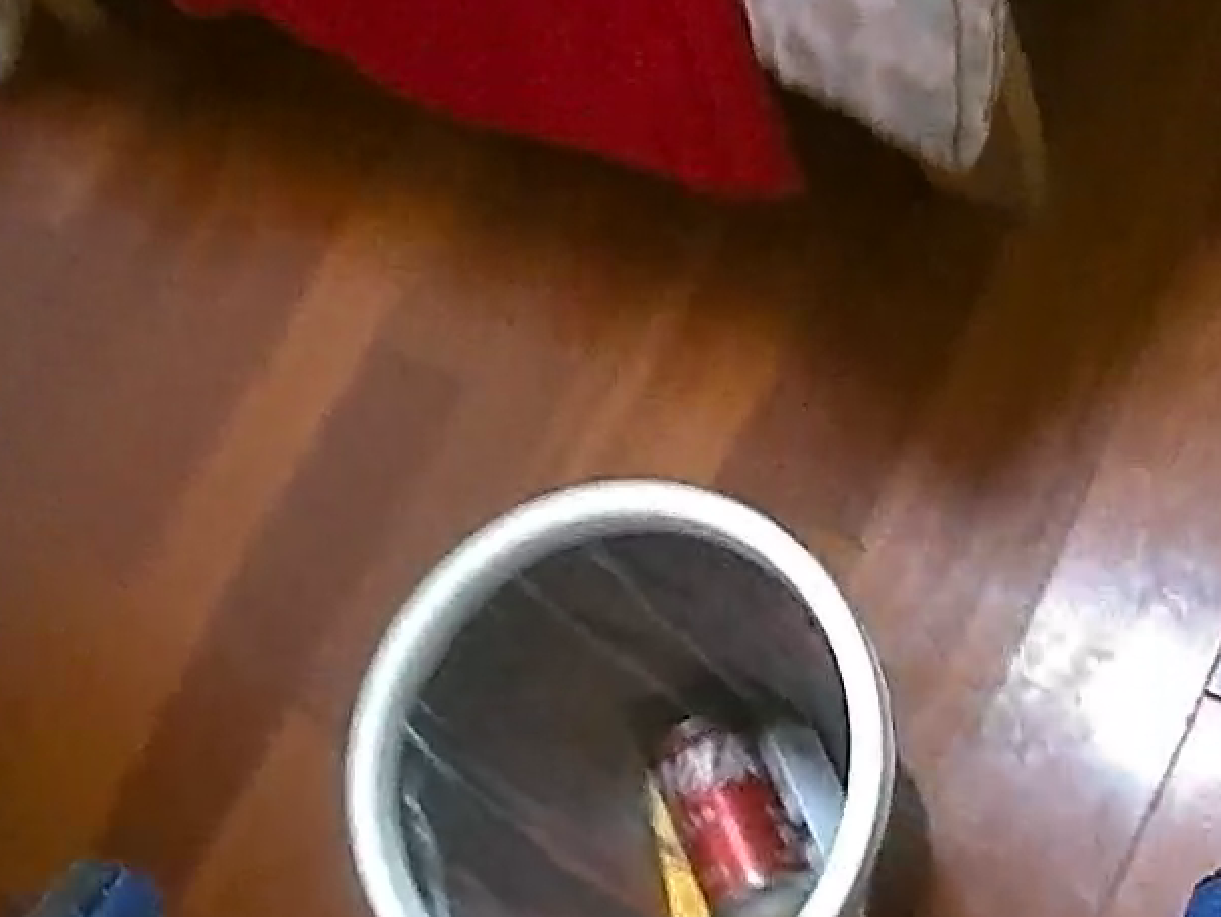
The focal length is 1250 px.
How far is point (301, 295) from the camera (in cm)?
106.8
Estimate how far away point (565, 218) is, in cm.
97.8
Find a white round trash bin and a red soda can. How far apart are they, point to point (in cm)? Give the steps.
White round trash bin: pixel (528, 682), depth: about 60.6 cm
Red soda can: pixel (740, 837), depth: about 64.4 cm
Offset in the image plane: about 13.8 cm
Depth offset = 64.4 - 60.6 = 3.8 cm
Distance = sqrt(offset in the image plane^2 + depth offset^2) = sqrt(13.8^2 + 3.8^2) = 14.3 cm
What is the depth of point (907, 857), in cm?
68.4
